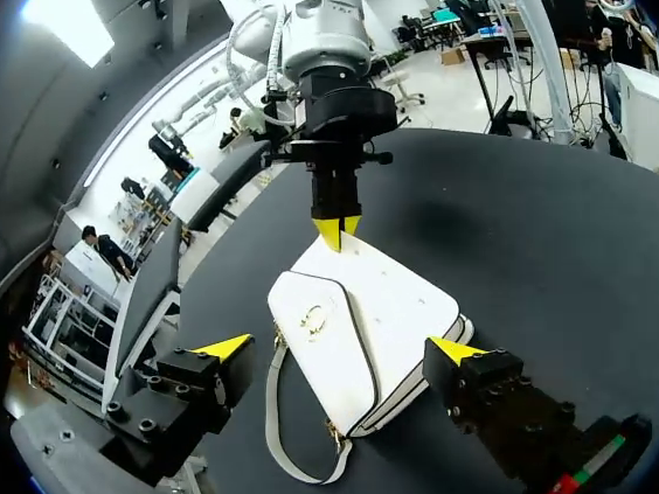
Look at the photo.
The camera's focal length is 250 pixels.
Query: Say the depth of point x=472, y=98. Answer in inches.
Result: 75in
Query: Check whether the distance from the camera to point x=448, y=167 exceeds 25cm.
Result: yes
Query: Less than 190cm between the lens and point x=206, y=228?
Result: yes
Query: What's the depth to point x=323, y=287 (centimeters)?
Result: 24cm
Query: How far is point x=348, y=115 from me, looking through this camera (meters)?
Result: 0.17m
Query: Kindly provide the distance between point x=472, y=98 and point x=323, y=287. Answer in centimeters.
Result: 275cm
